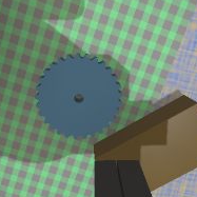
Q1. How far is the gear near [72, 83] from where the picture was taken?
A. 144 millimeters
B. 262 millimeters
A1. A

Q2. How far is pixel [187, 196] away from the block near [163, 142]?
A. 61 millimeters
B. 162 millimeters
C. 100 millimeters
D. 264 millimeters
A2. A

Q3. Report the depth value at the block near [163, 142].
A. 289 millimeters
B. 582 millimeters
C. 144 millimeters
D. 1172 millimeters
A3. C

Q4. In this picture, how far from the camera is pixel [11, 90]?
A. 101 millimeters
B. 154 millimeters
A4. B

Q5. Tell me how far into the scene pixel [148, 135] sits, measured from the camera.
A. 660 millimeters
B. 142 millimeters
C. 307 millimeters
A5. B

